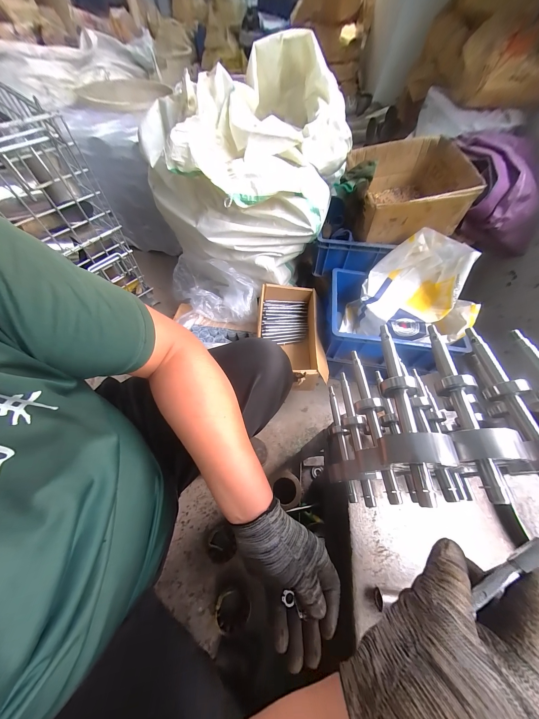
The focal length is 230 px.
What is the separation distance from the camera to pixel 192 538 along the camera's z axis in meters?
0.644

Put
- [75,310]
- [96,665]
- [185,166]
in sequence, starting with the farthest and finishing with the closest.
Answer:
[185,166], [96,665], [75,310]

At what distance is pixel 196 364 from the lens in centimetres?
31.1

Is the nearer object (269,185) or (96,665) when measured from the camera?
(96,665)

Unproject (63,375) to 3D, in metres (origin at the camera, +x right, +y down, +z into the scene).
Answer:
(-0.193, 0.015, 0.215)

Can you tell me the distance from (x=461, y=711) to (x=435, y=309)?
0.796m

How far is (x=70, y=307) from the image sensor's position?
0.659 feet

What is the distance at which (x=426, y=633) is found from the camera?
0.150 meters

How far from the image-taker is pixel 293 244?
753 mm

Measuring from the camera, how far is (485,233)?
30.32 inches

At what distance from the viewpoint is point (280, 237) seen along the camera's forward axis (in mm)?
716

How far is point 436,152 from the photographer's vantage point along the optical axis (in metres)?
0.700

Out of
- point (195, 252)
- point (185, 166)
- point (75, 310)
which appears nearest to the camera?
point (75, 310)

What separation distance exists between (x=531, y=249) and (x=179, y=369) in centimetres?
121.9

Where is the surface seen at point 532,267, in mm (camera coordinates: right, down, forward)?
(919, -322, 805)

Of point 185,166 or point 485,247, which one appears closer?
point 185,166

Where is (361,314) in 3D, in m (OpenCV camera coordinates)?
(0.313, -0.155, 0.784)

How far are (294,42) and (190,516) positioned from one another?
1255mm

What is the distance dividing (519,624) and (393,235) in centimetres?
80.0

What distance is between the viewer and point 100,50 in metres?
1.212

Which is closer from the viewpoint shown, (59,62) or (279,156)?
(279,156)

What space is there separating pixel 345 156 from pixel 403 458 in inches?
35.30

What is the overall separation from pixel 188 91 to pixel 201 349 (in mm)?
672
